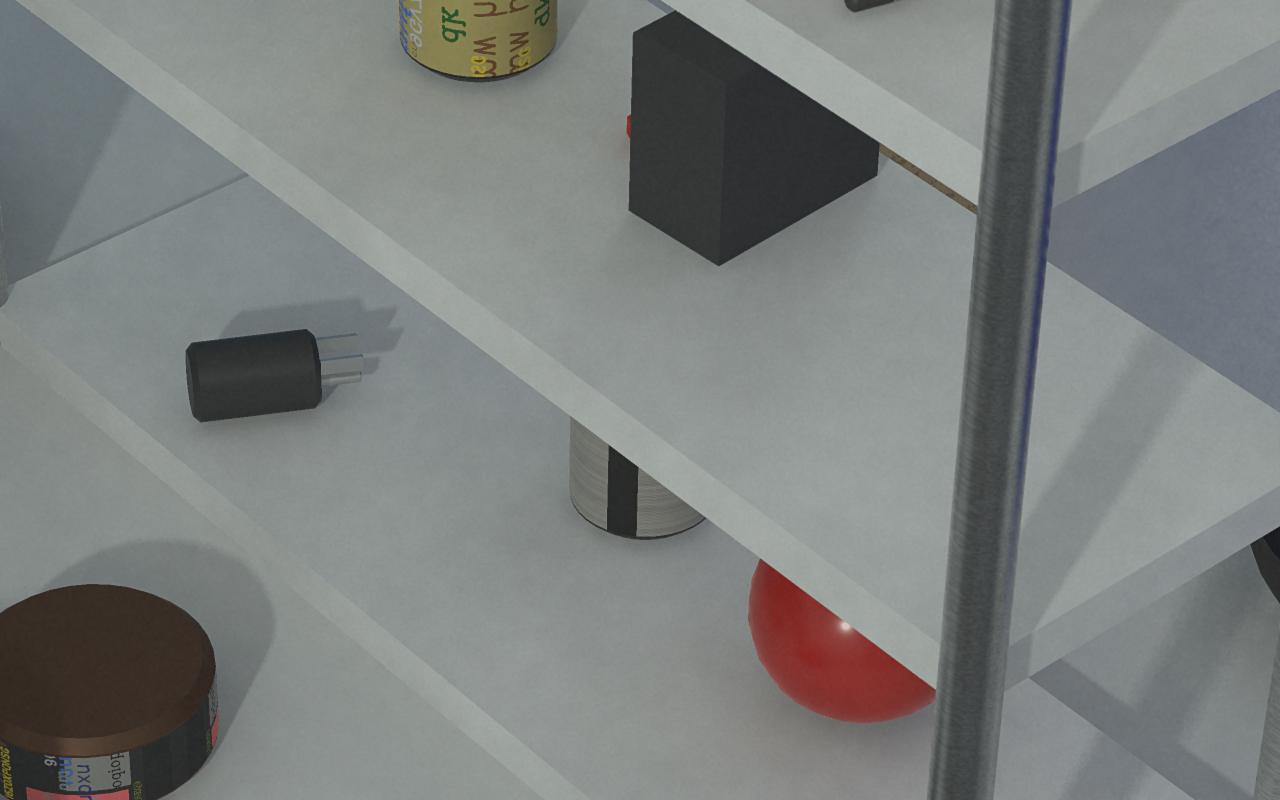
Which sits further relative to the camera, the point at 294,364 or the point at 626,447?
the point at 294,364

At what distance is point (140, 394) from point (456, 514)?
0.441 feet

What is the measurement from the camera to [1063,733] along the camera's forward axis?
1.442 meters

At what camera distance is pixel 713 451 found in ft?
4.217

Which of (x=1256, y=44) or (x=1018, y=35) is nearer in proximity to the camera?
(x=1018, y=35)

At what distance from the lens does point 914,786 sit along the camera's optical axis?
1.420 metres

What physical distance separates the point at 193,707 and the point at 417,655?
85 mm

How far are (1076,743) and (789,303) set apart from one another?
0.199 metres

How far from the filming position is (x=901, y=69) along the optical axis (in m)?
1.143

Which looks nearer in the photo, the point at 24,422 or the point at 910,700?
the point at 910,700

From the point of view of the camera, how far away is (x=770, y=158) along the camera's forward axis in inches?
53.11

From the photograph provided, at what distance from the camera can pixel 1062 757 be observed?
1433mm

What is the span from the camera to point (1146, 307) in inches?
65.26

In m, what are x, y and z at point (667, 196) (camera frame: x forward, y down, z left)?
(1.360, -0.064, -0.009)

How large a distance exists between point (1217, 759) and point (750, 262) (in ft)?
0.822

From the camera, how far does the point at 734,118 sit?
1325 mm

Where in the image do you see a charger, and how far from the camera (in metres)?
[266,373], 1.548 metres

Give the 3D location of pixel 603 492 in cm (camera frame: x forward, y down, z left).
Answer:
(150.3, 3.2, 1.3)
